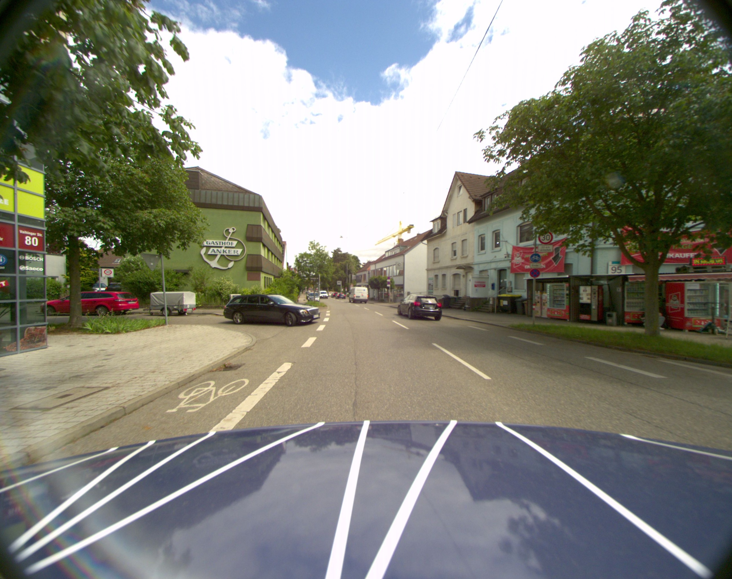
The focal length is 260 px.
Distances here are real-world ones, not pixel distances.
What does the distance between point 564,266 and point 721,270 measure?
5.28 metres

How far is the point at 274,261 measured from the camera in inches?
1356

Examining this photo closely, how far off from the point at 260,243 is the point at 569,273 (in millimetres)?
24375

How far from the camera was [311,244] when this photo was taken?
28694 millimetres

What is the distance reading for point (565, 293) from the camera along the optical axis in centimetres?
1374

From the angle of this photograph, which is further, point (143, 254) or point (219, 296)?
point (219, 296)

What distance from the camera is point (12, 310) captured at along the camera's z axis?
643 cm

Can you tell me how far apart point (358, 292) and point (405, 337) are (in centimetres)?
2739

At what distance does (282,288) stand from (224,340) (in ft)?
55.0

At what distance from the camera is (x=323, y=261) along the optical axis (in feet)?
95.0

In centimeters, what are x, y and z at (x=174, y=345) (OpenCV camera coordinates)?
(-638, 175, 851)

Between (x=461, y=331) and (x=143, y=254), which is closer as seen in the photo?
(x=461, y=331)

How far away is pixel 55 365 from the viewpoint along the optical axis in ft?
20.8

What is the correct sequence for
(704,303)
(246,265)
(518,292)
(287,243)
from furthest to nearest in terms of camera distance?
(287,243) → (246,265) → (518,292) → (704,303)

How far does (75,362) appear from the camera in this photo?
661 centimetres

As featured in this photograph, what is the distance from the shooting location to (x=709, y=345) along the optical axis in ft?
27.6

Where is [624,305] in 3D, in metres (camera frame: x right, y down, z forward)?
(11.57, 0.57, 11.56)

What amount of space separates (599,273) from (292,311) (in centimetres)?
1529

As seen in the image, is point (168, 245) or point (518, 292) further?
point (518, 292)

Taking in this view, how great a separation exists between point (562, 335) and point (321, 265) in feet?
72.0

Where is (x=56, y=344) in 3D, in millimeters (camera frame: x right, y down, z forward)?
(-9978, 1677, 8234)

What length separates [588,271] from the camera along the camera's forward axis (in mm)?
13486

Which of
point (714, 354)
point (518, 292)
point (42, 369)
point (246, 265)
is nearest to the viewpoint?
point (42, 369)
